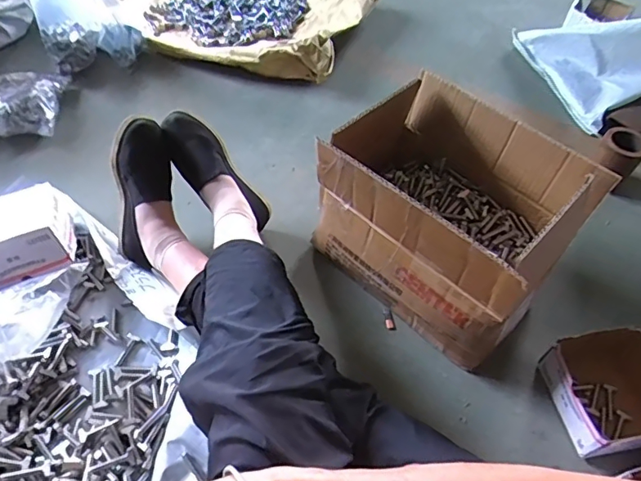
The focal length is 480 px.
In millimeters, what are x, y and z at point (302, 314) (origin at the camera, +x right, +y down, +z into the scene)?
(-21, 87, 562)

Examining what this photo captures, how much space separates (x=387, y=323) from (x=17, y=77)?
961 millimetres

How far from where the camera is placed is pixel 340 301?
2.672 ft

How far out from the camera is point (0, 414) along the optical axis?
0.654m

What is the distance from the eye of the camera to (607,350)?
2.317 feet

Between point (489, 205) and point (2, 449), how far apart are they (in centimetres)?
78.7

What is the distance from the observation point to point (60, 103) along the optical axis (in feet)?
3.526

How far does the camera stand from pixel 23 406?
0.669 metres

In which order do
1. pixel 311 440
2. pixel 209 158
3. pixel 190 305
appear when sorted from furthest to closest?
pixel 209 158
pixel 190 305
pixel 311 440

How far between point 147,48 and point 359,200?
835 millimetres

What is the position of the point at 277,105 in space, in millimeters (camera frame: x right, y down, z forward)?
(-101, -316, 1120)

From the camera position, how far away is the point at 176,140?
0.795 metres

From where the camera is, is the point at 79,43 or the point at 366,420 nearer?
the point at 366,420

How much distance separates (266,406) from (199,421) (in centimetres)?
10.1

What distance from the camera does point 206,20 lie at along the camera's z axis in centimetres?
128.7

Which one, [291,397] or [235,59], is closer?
[291,397]

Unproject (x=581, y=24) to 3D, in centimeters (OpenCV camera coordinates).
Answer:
(57.4, -47.5, 104.9)

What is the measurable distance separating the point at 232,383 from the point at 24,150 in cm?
86.0

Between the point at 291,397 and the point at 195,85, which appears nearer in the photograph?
the point at 291,397

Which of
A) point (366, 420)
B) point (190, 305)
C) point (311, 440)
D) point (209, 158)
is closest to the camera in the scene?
point (311, 440)

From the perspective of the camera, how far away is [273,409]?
42.3 cm

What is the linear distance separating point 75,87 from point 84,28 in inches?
5.82

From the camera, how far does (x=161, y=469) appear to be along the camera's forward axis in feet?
1.997
